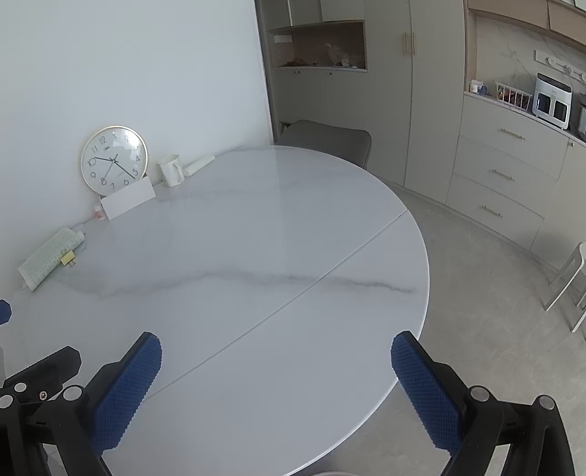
the surface at <46, 296> behind the surface at <230, 470> (depth):
26.9cm
the surface at <225, 222> behind the surface at <113, 416> (depth):
67.0cm
the surface at <428, 137> behind the surface at <246, 360> (depth):
138.6cm
the surface at <225, 222> / the surface at <428, 137> distance:
174.3cm
